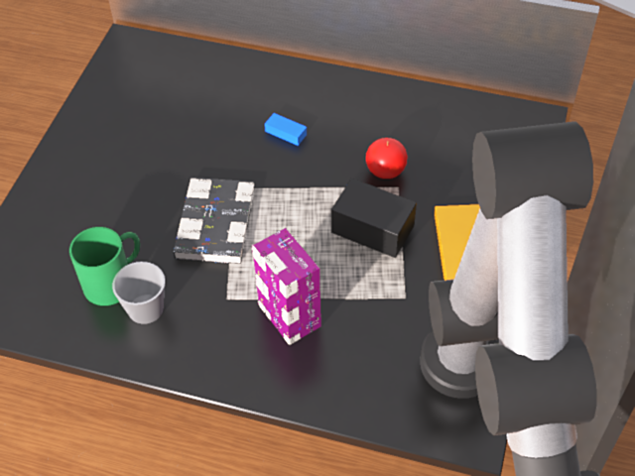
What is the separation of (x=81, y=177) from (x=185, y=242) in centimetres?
28.0

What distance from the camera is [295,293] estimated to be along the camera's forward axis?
1.538 m

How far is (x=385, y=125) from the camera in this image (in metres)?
1.950

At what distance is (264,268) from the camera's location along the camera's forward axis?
155.8cm

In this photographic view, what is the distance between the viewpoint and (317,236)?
1783 millimetres

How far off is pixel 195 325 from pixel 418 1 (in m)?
0.765

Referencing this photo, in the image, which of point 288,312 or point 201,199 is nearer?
point 288,312

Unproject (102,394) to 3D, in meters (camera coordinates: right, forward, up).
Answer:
(-0.547, 2.495, -0.398)

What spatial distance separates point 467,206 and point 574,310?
17.33 inches

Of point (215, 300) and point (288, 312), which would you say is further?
point (215, 300)

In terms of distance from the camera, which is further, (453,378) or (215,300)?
(215,300)

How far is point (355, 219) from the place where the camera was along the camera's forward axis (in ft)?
5.641

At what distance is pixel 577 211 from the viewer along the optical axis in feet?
9.291

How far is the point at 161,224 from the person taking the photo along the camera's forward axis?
1806mm

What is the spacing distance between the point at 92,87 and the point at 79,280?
0.527m

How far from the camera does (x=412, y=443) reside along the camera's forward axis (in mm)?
1535

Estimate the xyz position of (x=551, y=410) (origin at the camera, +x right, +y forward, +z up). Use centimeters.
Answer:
(25.0, 104.7, -18.4)
